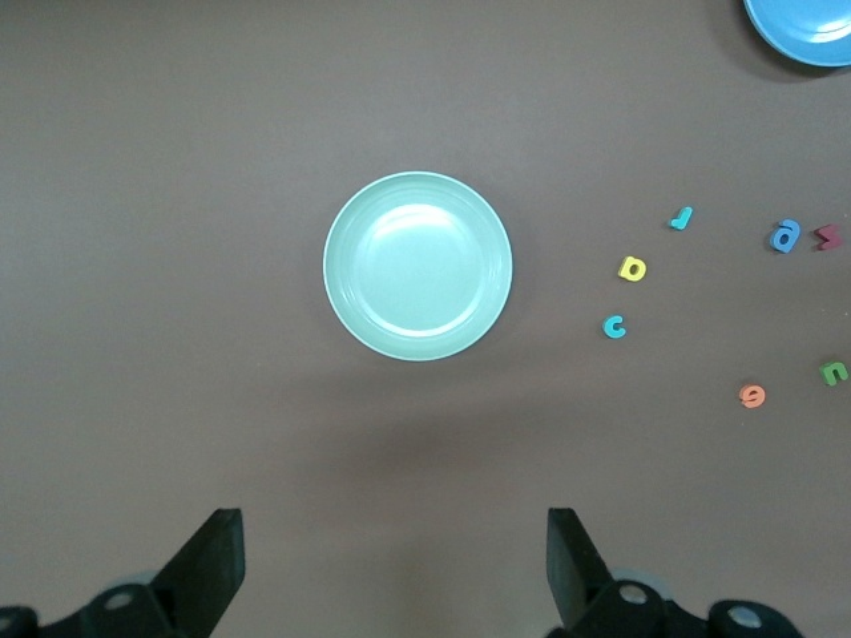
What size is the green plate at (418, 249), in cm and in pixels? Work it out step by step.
Real span ≈ 19.8 cm
Edges: (417, 172), (417, 360)
Apparent span = 360 − 172 = 188 px
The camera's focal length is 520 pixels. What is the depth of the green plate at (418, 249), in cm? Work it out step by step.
Distance from the camera = focal length × real span / apparent span = 520 × 19.8 / 188 = 54.8 cm
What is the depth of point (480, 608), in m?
0.622
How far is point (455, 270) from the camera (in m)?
0.558
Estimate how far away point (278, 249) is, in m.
0.559
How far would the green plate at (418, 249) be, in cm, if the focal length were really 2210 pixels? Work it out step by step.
Distance from the camera = focal length × real span / apparent span = 2210 × 19.8 / 188 = 232.8 cm
